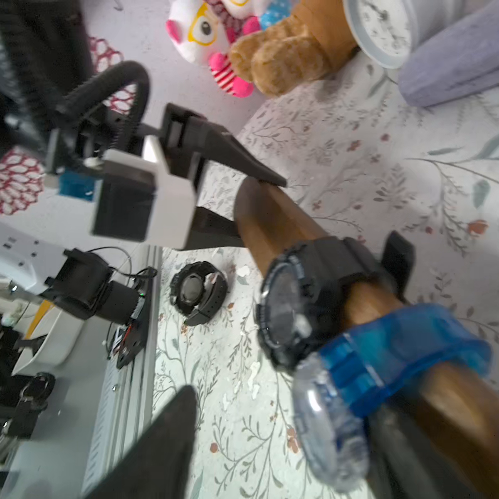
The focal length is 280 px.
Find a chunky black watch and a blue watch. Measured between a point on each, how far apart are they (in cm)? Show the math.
Chunky black watch: pixel (199, 286), depth ≈ 38.4 cm
Blue watch: pixel (349, 376), depth ≈ 8.0 cm
Gap in the image plane ≈ 13.3 cm
Depth gap = 38.4 − 8.0 = 30.4 cm
Distance = √(gap in the image plane² + depth gap²) = √(13.3² + 30.4²) = 33.2 cm
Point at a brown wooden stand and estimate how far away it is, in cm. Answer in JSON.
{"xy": [468, 421], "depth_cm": 7.4}
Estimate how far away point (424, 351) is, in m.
0.082
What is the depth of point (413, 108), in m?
0.287
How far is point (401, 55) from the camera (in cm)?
30.7
